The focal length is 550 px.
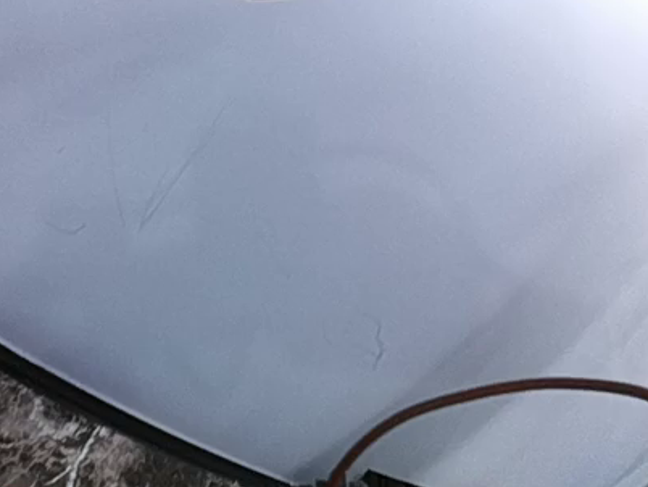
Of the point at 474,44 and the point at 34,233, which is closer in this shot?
the point at 474,44

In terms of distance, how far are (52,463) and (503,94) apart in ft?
1.330

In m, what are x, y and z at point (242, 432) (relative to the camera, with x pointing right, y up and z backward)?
(-0.073, -0.171, -0.477)

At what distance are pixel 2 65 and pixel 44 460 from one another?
0.295 meters

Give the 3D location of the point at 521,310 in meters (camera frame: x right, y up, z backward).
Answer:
(0.159, -0.055, -0.427)

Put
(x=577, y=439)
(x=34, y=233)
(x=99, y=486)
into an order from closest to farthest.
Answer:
1. (x=99, y=486)
2. (x=34, y=233)
3. (x=577, y=439)

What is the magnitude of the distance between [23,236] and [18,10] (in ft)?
0.602

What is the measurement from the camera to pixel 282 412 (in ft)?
1.532

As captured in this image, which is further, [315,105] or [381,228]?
[381,228]

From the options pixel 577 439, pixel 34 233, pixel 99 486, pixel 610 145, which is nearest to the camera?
pixel 99 486

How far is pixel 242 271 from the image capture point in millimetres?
420

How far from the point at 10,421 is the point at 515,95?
0.426 m

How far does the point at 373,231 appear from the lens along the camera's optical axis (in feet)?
1.332

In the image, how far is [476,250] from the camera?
409mm

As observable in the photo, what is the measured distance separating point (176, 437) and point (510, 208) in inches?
13.81

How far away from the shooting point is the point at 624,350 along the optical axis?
44.0 cm

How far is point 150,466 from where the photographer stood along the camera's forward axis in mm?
374

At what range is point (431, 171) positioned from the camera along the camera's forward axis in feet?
1.274

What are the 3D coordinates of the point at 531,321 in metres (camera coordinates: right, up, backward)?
(0.170, -0.065, -0.431)

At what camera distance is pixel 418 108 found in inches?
14.66

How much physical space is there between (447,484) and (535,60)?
39.1 centimetres

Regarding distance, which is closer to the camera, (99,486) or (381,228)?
(99,486)

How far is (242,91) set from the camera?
37.1 centimetres
